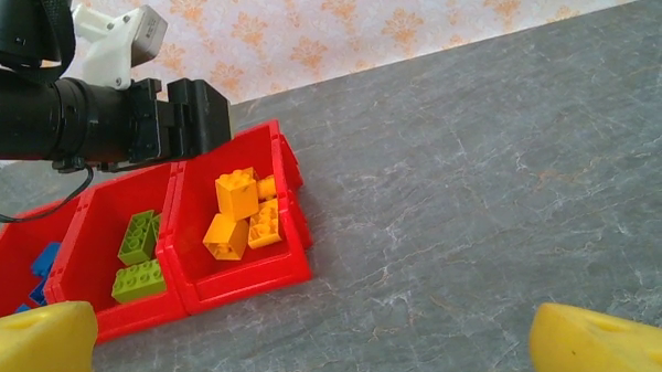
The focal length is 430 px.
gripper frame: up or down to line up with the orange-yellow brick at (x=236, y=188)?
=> down
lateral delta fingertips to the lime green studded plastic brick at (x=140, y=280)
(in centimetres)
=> left by 18.1 centimetres
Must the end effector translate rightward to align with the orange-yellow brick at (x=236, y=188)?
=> no
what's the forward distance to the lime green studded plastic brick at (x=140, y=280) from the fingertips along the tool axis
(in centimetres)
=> roughly 28.0 centimetres
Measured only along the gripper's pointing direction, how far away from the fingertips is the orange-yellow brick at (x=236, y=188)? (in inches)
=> roughly 13.4 inches
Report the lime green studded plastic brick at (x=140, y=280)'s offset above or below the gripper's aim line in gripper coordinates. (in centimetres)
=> down by 23.5 centimetres
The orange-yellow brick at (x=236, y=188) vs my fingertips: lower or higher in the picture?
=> higher
